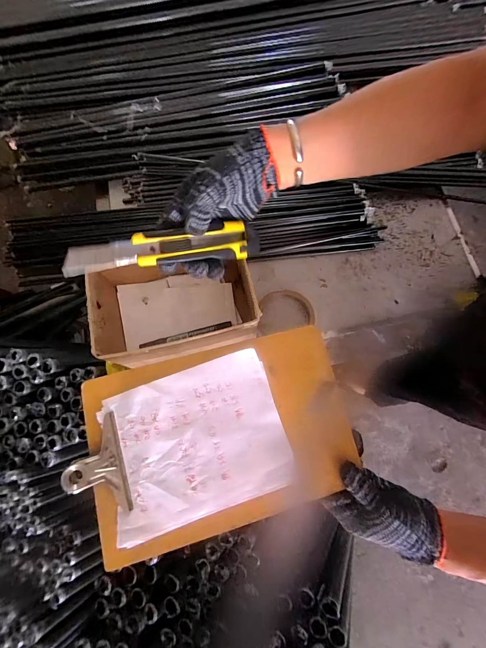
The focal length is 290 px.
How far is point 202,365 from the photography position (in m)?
0.342

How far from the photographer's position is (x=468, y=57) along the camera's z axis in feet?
0.843

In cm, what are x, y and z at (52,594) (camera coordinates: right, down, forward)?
(-24.2, 34.2, 37.0)

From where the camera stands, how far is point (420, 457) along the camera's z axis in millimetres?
1164

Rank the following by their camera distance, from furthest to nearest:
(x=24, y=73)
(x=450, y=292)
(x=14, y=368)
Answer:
(x=24, y=73) → (x=450, y=292) → (x=14, y=368)

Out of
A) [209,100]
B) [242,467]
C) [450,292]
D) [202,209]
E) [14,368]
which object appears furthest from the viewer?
[209,100]

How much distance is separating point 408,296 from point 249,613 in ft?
1.734

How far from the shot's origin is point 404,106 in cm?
27.4

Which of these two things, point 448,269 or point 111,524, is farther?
point 448,269

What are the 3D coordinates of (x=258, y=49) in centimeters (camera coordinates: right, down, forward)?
(2.9, -51.7, 55.1)

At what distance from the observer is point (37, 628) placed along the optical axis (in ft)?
1.152

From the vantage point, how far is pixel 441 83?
26.5 cm

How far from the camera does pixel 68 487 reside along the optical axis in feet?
0.928

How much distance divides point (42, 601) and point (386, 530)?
16.88 inches

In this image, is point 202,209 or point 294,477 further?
point 294,477

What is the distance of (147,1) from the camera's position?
0.574m

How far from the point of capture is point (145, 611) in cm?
41.7

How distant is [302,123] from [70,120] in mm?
443

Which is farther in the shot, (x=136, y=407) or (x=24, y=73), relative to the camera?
(x=24, y=73)

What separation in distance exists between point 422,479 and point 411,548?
1.070 m

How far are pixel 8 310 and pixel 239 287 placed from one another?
686 mm

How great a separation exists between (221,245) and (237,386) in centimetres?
16.2

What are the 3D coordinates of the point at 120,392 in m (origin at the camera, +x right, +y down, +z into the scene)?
(-0.138, 0.078, 0.331)
